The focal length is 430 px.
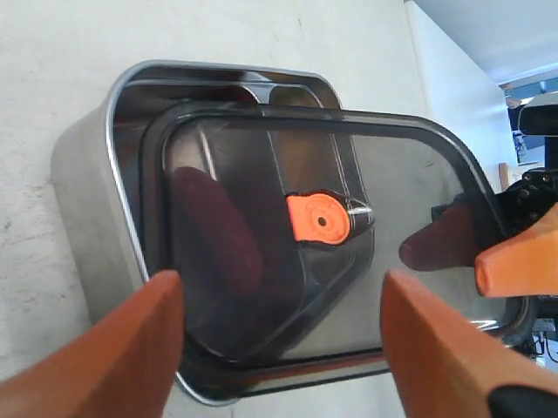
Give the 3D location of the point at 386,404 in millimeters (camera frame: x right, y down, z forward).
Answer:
(111, 222, 445)

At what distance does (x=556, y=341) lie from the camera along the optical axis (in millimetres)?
1322

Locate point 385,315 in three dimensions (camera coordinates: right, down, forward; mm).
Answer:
(29, 34, 114)

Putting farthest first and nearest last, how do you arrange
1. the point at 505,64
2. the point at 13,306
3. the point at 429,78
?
the point at 505,64 > the point at 429,78 > the point at 13,306

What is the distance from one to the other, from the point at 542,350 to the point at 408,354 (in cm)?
166.6

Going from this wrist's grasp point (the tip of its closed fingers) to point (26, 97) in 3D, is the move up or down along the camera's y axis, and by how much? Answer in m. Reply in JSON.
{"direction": "up", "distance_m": 0.074}

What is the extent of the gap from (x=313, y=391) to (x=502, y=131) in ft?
5.635

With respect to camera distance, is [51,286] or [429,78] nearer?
[51,286]

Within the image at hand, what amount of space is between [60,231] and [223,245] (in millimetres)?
82

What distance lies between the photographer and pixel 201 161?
0.182m

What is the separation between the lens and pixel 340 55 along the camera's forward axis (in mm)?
515

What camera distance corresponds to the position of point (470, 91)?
124.9 cm

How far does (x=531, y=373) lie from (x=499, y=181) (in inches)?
59.37

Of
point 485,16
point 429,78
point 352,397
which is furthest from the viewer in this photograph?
point 485,16

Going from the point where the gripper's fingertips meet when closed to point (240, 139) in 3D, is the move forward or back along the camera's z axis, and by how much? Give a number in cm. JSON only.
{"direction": "forward", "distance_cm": 7.7}

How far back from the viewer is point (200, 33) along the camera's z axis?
30.9 cm

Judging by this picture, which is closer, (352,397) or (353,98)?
(352,397)

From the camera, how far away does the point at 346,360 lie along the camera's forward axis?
0.181 metres

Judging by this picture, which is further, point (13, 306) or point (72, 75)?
point (72, 75)

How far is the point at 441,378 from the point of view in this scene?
82mm

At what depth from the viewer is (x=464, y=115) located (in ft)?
3.603

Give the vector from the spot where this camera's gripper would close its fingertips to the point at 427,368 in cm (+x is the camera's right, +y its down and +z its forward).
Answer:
(2.9, 0.5, -3.1)

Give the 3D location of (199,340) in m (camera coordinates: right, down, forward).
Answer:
(-0.029, 0.055, 0.156)

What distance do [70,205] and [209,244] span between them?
2.94 inches

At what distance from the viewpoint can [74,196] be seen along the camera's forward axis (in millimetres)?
195

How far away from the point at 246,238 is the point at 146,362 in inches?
3.65

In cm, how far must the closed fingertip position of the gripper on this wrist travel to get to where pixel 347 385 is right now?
30.8
